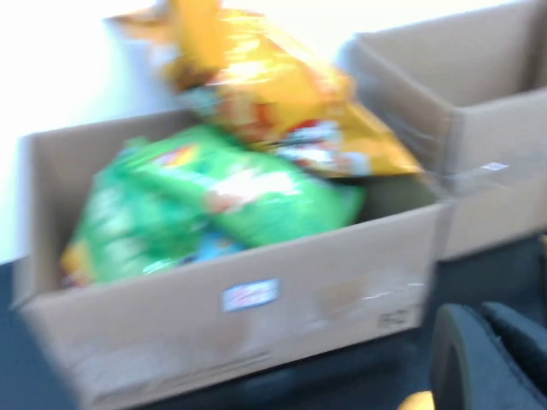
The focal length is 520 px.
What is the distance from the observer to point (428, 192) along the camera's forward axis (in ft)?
1.168

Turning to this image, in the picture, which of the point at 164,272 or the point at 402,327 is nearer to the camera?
the point at 164,272

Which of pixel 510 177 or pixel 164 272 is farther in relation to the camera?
pixel 510 177

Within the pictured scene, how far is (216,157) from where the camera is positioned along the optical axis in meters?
0.353

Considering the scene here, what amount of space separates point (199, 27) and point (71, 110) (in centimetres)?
17.5

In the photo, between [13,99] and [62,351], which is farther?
[13,99]

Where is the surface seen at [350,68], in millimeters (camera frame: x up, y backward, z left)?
(144, -507, -78)

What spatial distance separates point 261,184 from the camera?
34.9 cm

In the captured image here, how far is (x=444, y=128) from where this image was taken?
39.0 centimetres

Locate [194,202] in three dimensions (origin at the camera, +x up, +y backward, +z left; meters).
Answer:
(0.009, -0.334, 0.049)

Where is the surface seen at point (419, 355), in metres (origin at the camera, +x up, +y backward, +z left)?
(-0.104, -0.390, -0.111)

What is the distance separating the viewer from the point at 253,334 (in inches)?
13.57

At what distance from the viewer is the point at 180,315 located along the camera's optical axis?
30.4cm

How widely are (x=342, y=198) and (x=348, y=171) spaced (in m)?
0.028

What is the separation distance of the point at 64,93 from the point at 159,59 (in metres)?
0.124

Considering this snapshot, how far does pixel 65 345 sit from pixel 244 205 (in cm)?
13.4

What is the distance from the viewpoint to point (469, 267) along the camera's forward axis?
457 millimetres

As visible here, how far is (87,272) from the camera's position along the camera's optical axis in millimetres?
327

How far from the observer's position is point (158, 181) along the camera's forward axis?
0.335 m

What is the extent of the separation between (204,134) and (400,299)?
0.187 metres

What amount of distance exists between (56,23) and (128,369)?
0.275 meters
